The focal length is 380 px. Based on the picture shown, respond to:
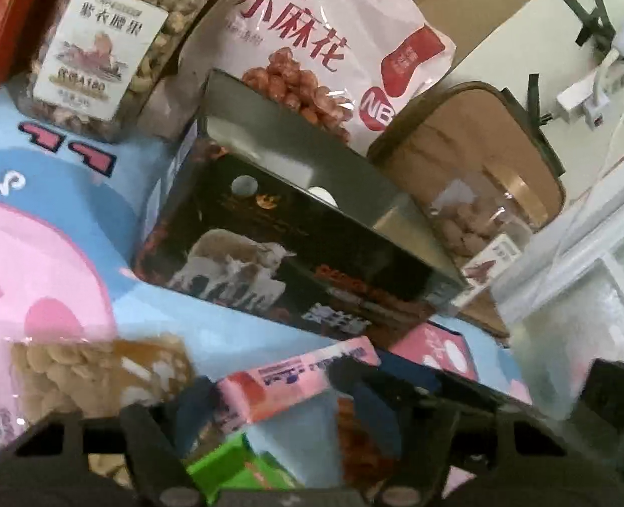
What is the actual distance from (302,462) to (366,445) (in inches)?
1.70

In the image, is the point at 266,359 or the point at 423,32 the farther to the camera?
the point at 423,32

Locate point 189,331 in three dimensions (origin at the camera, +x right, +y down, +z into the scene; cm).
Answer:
(-5.9, 3.7, 17.1)

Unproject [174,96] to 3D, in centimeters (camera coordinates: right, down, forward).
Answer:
(-10.6, -12.8, 26.5)

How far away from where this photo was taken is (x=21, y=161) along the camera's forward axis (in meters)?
0.161

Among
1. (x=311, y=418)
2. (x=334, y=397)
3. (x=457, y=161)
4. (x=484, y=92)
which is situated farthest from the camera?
(x=457, y=161)

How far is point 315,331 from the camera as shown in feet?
0.758

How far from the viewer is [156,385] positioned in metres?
0.131

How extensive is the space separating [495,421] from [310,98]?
0.259m

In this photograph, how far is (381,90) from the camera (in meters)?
0.307

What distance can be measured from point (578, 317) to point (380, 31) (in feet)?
1.831

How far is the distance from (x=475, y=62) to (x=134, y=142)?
0.362 metres

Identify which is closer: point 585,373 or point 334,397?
point 334,397

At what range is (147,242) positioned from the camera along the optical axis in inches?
6.40

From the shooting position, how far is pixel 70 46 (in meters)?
0.165

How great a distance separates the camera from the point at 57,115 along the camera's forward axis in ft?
0.638

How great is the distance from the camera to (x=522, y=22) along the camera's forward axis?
0.320 meters

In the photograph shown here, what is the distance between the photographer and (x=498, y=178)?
1.088 feet

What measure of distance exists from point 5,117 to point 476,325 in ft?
1.818

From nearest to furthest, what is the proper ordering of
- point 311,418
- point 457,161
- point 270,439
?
point 270,439 → point 311,418 → point 457,161

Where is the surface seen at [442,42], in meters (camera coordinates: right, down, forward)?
(0.134, -0.220, 0.324)

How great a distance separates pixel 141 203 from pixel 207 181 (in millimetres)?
87
